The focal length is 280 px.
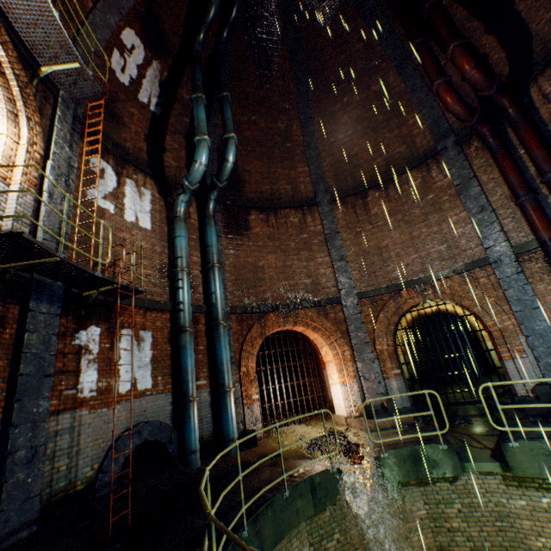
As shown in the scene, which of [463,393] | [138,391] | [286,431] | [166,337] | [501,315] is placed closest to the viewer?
[138,391]

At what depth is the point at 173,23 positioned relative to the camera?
415 inches

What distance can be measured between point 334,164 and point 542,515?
13588 mm

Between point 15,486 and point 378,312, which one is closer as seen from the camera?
point 15,486

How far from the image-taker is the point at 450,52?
849 centimetres

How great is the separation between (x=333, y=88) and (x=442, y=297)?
10901 millimetres

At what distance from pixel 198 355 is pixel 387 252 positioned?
8703 millimetres

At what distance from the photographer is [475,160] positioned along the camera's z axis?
10.3 meters

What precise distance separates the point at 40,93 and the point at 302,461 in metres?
11.3

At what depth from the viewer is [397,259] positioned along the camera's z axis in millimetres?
11656

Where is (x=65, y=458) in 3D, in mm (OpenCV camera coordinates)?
(-4098, 3562, 5363)

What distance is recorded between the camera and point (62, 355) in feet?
19.0

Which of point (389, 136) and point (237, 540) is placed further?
point (389, 136)

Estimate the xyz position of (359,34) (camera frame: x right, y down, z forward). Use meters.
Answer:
(3.69, -10.62, 12.12)

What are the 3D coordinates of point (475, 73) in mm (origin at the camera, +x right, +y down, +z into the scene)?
(5966, -6017, 8211)

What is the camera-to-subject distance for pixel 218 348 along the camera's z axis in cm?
910

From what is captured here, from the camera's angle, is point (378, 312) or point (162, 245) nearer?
point (162, 245)

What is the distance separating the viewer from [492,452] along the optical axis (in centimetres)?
680

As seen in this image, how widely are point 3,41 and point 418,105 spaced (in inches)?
527

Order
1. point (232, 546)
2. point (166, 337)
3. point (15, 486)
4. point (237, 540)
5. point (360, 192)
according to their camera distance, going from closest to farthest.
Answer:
point (237, 540) < point (232, 546) < point (15, 486) < point (166, 337) < point (360, 192)

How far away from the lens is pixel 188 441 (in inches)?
292

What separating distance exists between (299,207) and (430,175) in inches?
225

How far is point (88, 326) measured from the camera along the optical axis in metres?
6.52
